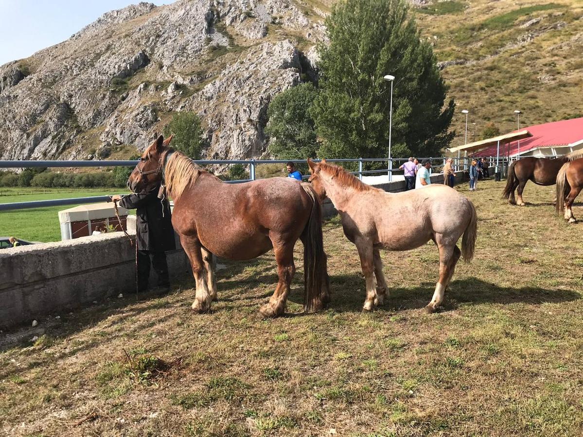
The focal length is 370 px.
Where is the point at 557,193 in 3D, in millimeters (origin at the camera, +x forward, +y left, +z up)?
(10430, -7441, 713)

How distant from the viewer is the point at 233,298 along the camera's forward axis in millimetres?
4953

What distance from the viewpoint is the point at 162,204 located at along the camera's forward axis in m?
5.08

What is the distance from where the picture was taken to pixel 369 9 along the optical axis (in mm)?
32125

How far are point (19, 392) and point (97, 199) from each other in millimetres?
2908

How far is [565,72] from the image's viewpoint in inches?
2766

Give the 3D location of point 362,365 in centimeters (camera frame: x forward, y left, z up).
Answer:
(315, -59, -124)

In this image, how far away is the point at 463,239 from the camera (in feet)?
14.8

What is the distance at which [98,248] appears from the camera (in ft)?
15.9

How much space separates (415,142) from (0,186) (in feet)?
140

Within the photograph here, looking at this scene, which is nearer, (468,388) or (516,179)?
(468,388)

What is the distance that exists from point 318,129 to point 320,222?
32.1 m

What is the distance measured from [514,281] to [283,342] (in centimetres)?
380

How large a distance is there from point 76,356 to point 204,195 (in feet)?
6.68

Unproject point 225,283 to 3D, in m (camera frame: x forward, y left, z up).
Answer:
(5.65, 1.00, -0.99)

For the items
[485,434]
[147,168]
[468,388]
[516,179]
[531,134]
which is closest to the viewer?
[485,434]

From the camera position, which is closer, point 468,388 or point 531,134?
point 468,388

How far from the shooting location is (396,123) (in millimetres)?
31422

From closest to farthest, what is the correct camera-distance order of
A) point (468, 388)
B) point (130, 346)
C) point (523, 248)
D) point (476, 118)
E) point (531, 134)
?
point (468, 388), point (130, 346), point (523, 248), point (531, 134), point (476, 118)

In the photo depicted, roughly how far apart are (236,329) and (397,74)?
108ft

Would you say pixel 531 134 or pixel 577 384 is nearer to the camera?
pixel 577 384

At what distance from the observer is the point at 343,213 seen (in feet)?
14.8

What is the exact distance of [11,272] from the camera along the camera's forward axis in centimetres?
398
